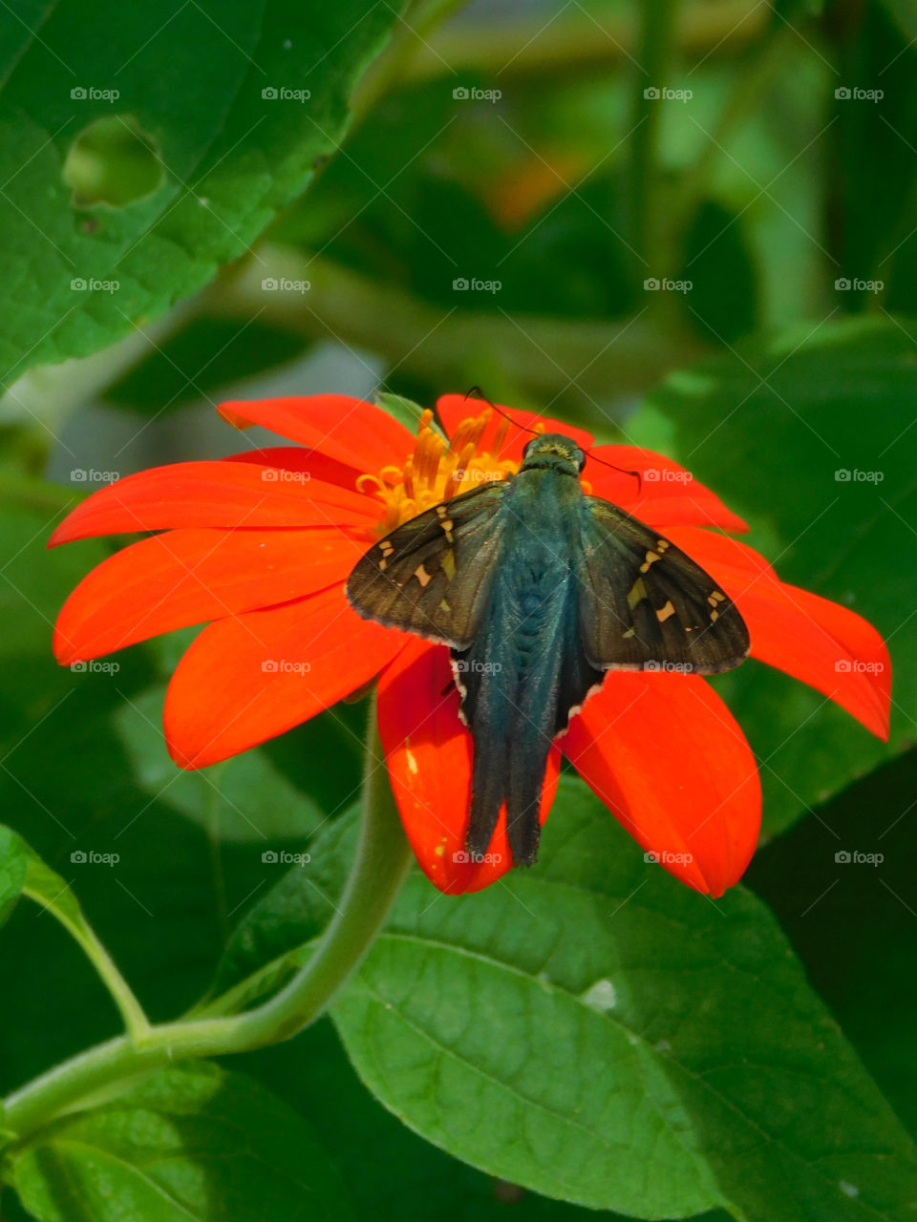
**Question:** From this vantage point, how far off is the orange flower in inches? Return JSON.
**Answer:** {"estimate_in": 6.7}

**Question:** How long would the orange flower be if I held it up to a ruler in inches? Return JSON.
**Answer:** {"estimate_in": 3.0}

**Question:** how far away is the butterfly at (541,616) from the orange flower at (326,651)
Report lengths in inches. Return JSON.
**Answer:** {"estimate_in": 0.8}

